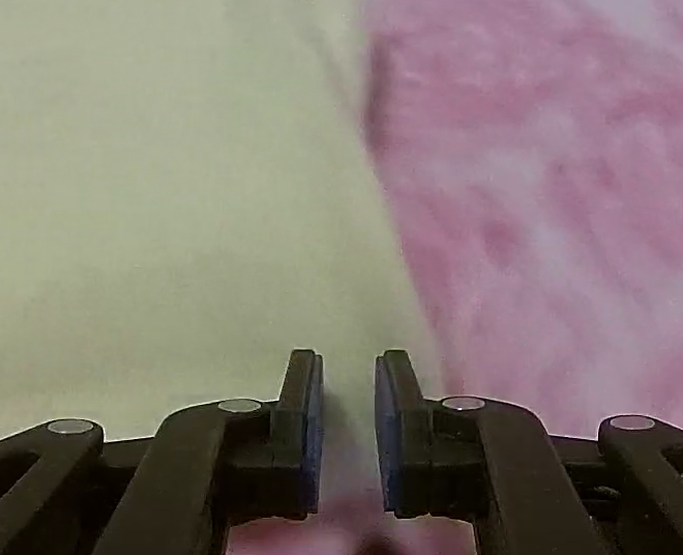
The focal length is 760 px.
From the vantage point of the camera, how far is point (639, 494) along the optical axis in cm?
7.8

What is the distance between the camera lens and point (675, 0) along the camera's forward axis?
350mm

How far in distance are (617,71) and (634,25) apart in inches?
1.62

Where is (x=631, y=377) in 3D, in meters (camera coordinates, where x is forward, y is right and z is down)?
(0.220, 0.085, 0.031)

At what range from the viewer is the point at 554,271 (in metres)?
0.252

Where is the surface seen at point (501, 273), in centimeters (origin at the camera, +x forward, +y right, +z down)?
(25.4, 5.2, -0.1)

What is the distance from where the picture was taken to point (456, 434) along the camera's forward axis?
0.102 meters

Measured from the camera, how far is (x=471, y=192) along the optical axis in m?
0.280

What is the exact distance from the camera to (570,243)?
0.259m

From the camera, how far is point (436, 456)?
3.86 inches

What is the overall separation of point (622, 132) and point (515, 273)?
0.086 meters

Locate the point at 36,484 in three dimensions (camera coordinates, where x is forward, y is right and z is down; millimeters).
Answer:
(74, -31, 22)

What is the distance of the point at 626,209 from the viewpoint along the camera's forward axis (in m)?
0.264

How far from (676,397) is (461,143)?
134 millimetres

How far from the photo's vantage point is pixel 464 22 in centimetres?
35.4
